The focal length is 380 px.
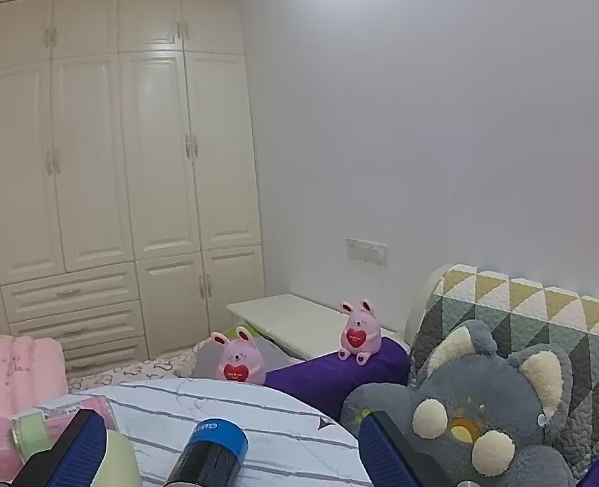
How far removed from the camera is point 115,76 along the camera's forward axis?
1.806 meters

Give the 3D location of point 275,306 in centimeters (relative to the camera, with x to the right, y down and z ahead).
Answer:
(-11.9, 31.1, 184.1)

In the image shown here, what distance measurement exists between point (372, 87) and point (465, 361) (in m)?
1.067

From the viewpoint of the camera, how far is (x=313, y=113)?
5.681ft

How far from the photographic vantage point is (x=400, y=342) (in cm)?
105.3

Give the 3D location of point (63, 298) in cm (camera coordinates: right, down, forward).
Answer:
(-124.4, 25.3, 171.6)

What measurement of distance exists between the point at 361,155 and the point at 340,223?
324 millimetres

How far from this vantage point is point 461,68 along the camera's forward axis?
3.410 ft

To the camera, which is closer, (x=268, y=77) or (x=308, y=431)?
(x=308, y=431)

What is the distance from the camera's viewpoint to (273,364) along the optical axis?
1228 millimetres

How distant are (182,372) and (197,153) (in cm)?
125.0

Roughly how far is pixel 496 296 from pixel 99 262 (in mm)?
1835

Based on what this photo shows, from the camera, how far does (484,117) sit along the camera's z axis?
1009 mm

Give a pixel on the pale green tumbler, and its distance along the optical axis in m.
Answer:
(125,470), 0.272 m

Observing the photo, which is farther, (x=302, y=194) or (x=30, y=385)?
(x=302, y=194)

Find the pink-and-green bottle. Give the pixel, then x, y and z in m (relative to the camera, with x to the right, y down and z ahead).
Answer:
[35,430], at (-0.296, 0.204, 0.312)

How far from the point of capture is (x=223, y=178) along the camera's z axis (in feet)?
7.147

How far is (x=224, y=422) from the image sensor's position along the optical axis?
354 millimetres

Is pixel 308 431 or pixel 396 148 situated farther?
pixel 396 148
